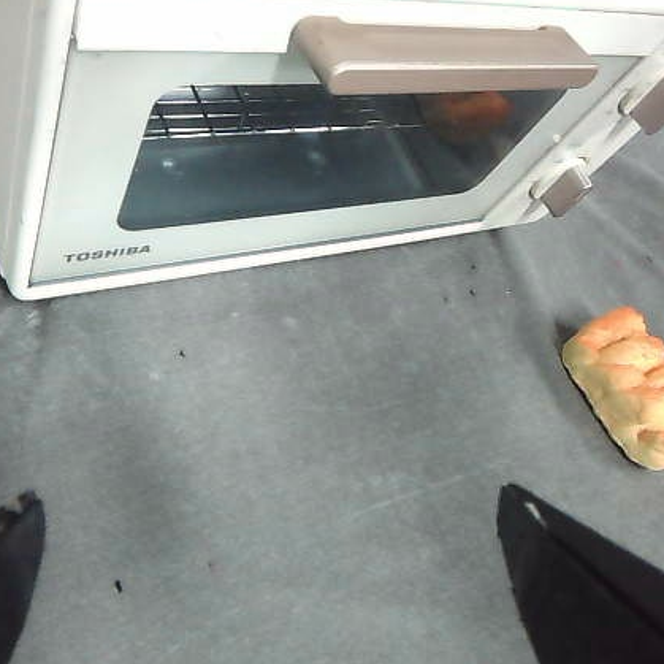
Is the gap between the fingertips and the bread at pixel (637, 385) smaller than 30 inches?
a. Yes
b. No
a
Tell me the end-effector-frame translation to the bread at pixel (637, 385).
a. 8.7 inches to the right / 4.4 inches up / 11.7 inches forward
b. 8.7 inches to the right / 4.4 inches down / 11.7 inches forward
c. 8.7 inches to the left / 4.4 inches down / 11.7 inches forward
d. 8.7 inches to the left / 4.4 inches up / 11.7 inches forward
b
